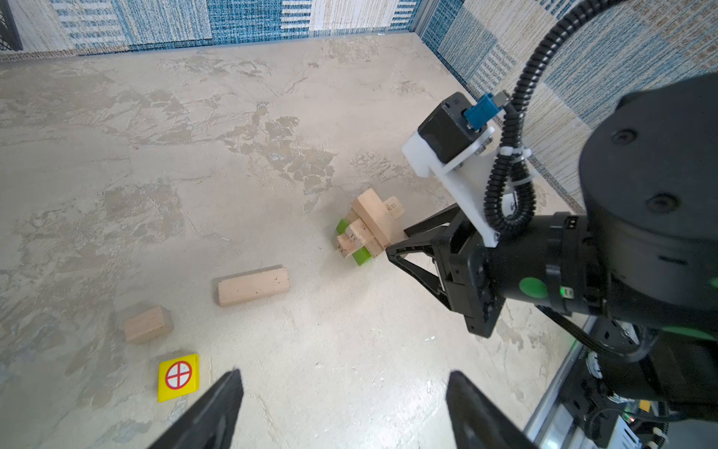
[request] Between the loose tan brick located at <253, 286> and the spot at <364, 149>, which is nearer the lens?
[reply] The loose tan brick located at <253, 286>
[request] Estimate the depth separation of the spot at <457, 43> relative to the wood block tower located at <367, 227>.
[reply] 406 millimetres
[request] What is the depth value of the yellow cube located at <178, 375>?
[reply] 227 millimetres
